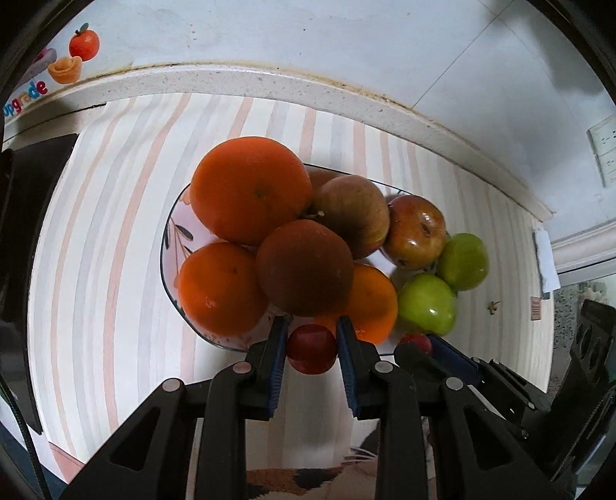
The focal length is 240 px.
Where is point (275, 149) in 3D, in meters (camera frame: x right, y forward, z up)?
(-0.021, 0.134, 0.069)

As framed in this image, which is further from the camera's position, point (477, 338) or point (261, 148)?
point (477, 338)

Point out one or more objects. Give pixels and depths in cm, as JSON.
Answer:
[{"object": "striped mat", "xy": [116, 239], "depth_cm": 16.2}, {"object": "fruit plate", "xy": [173, 231], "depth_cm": 15.6}, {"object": "dark brownish fruit", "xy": [304, 267], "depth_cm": 11.2}, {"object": "small red fruit", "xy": [311, 349], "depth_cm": 10.8}]

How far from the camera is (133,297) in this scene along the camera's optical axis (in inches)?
6.22

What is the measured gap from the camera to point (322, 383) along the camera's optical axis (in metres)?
0.185

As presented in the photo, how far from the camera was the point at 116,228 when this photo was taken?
0.537ft

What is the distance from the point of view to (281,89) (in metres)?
0.219

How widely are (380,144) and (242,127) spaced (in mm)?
168

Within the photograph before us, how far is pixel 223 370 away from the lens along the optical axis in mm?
73

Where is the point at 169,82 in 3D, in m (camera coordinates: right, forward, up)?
(-0.170, 0.186, 0.217)

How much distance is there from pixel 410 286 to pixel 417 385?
11.7 centimetres

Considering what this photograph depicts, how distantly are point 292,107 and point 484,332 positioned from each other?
0.385m

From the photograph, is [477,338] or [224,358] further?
[477,338]

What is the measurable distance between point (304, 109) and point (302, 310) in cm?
24.3

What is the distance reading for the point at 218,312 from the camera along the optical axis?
0.415 feet

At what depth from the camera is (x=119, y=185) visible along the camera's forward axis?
0.559 ft

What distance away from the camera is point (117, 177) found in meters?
0.171

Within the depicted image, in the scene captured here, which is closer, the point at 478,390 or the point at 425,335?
the point at 478,390
